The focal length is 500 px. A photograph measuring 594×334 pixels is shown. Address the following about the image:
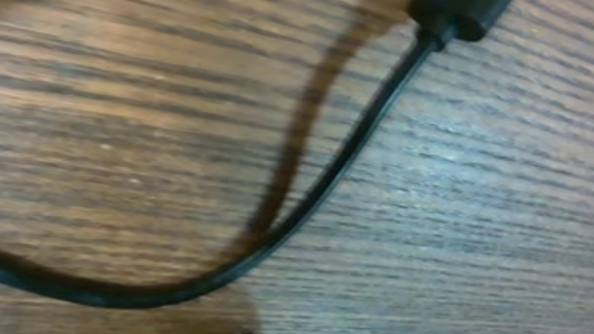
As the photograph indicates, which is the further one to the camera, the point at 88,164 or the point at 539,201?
the point at 539,201

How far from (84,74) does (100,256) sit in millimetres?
30

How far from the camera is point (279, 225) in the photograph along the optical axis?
3.68 inches

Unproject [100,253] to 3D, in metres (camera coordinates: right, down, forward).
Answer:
(-0.034, 0.015, 0.081)

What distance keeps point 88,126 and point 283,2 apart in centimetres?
3.8

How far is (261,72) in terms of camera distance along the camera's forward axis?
0.09 metres

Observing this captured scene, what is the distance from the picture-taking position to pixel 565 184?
0.12 m

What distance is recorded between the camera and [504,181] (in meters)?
0.11

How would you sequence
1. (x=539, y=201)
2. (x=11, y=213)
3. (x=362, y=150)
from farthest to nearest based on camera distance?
1. (x=539, y=201)
2. (x=362, y=150)
3. (x=11, y=213)

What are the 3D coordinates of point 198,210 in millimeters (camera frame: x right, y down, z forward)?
(-18, 8, 87)

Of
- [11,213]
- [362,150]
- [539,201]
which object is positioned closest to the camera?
[11,213]

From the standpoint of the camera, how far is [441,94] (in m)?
0.10

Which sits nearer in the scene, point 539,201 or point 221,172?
point 221,172

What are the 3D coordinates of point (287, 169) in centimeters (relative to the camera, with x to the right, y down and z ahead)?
(-0.2, 0.1, 9.2)

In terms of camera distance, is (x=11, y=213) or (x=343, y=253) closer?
(x=11, y=213)

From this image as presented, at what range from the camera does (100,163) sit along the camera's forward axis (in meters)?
0.08

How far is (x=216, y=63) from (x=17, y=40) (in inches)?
1.18

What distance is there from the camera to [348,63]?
92mm

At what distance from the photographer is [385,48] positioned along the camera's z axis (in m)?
0.09

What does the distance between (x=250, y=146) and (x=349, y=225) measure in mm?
27

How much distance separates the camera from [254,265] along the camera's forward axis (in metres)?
0.09
